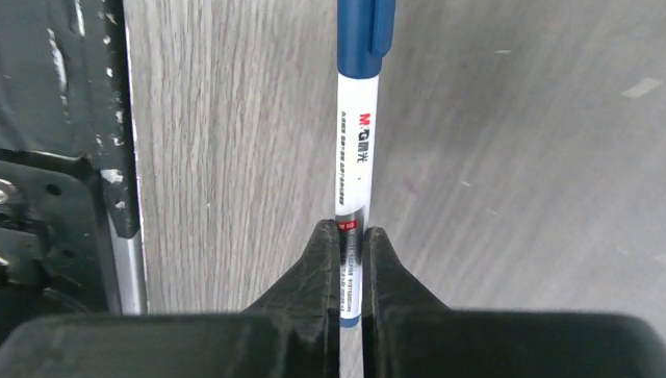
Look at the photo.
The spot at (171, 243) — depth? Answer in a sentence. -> The camera is separated from the spot at (171, 243) by 22.2cm.
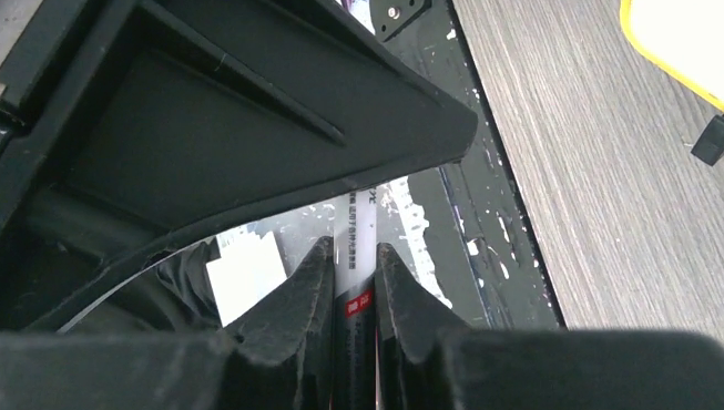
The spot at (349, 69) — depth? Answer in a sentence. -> The camera is separated from the spot at (349, 69) by 11.0cm.
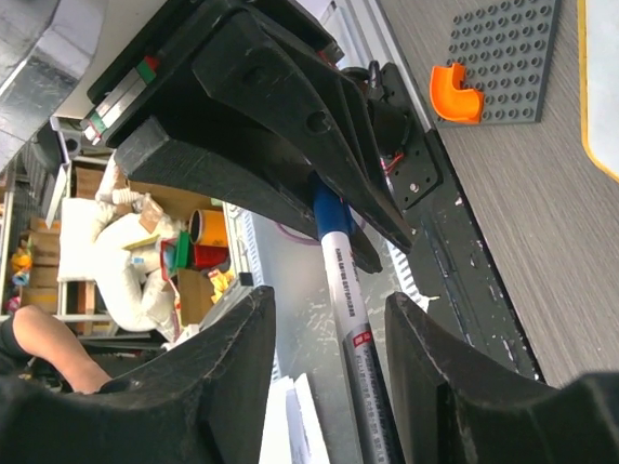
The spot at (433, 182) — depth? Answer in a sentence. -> The camera is separated from the spot at (433, 182) by 53.4cm.
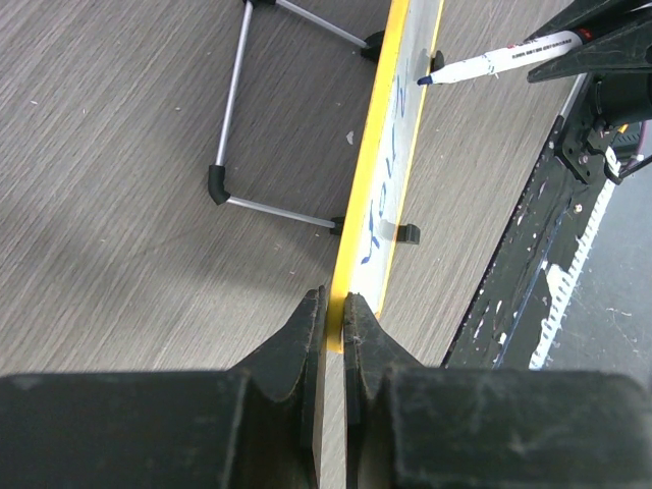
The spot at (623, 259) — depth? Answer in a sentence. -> The camera is separated from the spot at (623, 259) by 53.8cm.
